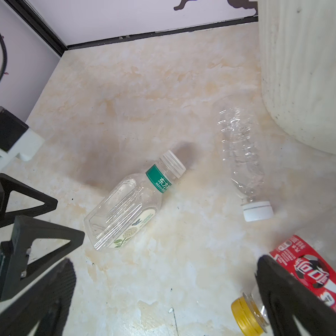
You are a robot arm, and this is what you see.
How far to the left or right of where the gripper is pointing is the red-labelled bottle @ (311,273)?
12.2 centimeters right
Quick one: depth of the red-labelled bottle @ (311,273)?
15.5 centimeters
Given the wrist camera frame, should the end effector be moved up or down to point directly at the red-labelled bottle @ (311,273)?
Down
